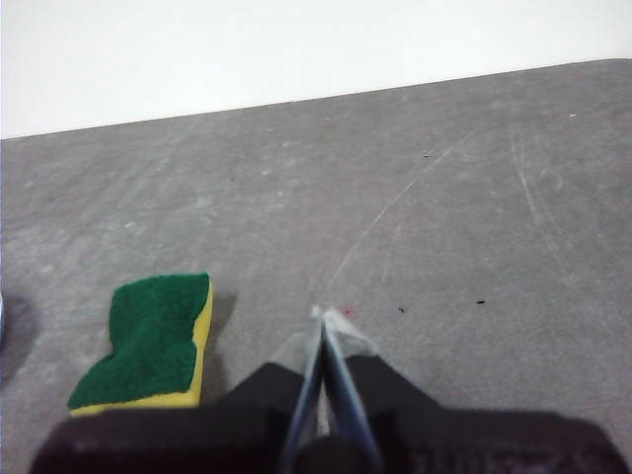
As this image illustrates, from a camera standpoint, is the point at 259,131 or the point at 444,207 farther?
the point at 259,131

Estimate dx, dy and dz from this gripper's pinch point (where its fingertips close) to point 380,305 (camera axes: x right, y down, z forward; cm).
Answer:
(3.9, 1.9, 18.5)

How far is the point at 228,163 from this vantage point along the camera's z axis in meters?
0.56

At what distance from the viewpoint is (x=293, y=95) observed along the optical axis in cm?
74.0

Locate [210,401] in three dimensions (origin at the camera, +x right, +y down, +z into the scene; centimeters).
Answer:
(-6.6, 9.7, 26.1)

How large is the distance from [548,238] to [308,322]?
19.5cm

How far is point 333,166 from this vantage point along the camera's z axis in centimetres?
51.0

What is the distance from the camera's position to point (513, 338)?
269mm

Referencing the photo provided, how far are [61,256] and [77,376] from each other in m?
0.17

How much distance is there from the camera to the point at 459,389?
0.24 m

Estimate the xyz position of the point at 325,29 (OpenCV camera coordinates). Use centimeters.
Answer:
(0.2, -31.6, 68.4)

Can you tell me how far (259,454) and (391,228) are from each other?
0.34 meters

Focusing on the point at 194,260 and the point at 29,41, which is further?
the point at 29,41

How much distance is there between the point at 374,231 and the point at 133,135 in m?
0.50

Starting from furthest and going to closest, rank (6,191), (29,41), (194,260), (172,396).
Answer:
(29,41)
(6,191)
(194,260)
(172,396)

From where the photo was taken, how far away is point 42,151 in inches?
27.65

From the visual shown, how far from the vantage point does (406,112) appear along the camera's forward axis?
0.63 metres

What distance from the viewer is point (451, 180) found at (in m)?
0.44

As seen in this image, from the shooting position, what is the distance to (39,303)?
1.199 ft

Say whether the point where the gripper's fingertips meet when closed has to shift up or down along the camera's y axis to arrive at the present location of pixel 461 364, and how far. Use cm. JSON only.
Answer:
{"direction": "down", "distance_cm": 4.5}

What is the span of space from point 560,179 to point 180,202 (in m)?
0.38

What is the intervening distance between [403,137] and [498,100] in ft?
0.55

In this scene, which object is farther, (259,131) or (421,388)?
(259,131)

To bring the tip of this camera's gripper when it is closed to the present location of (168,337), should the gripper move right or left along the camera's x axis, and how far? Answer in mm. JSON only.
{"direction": "left", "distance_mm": 95}

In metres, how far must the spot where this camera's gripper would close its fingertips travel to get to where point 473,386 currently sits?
0.16

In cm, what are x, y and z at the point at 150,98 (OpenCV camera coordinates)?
(-29.0, -23.0, 74.9)

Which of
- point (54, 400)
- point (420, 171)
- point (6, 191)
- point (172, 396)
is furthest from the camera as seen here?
point (6, 191)
